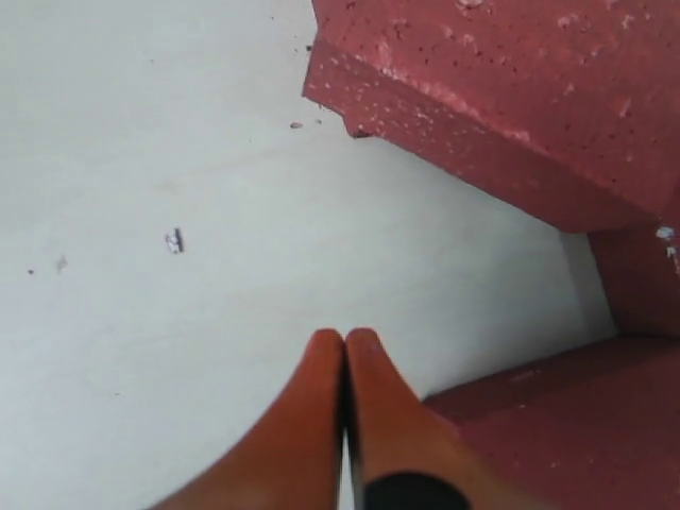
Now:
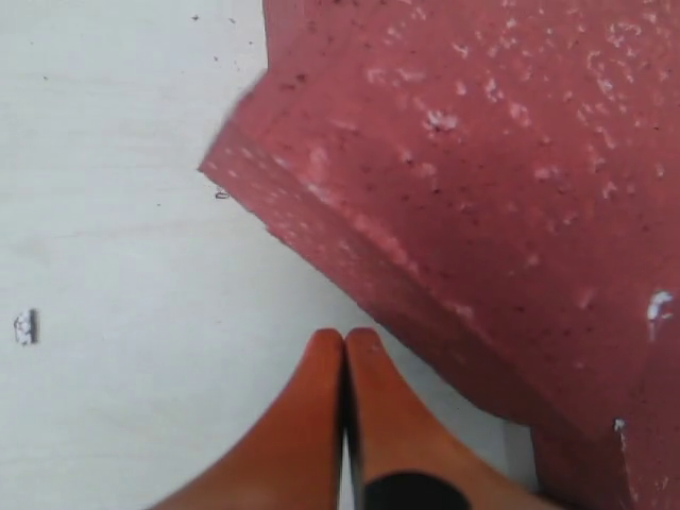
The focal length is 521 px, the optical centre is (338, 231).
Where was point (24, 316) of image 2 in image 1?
[172, 232]
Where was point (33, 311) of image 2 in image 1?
[177, 229]
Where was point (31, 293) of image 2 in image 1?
[173, 216]
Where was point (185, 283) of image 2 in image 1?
[279, 195]
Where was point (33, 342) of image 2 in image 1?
[181, 251]
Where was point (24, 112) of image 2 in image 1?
[142, 85]
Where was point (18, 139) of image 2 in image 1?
[142, 106]
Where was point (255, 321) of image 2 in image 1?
[339, 218]
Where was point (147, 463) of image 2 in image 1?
[276, 330]
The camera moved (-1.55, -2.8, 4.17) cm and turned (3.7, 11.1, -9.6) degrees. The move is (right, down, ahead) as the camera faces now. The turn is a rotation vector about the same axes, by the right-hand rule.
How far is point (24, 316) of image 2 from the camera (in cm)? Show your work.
In image 1: (172, 232)
Lens distortion: small
With the camera's turn undone = (172, 232) rotated by (-3.7, -11.1, 9.6) degrees = (52, 228)
Disparity in y = 228 - 316 = -88 px
Pixels from centre = 228 - 231 = -3 px
Depth = (focal length * move down - pixels from centre * move ahead) / disparity = (521 * (-2.8) - (-3) * 4.17) / (-88) = (-1458.8 - (-12.51)) / (-88) = -1446.29 / (-88) = 16.4 cm
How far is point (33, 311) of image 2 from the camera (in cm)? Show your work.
In image 1: (177, 229)
Lens distortion: small
With the camera's turn undone = (177, 229) rotated by (-3.7, -11.1, 9.6) degrees = (58, 226)
Disparity in y = 226 - 311 = -85 px
Pixels from centre = 226 - 231 = -5 px
Depth = (focal length * move down - pixels from centre * move ahead) / disparity = (521 * (-2.8) - (-5) * 4.17) / (-85) = (-1458.8 - (-20.85)) / (-85) = -1437.95 / (-85) = 16.9 cm
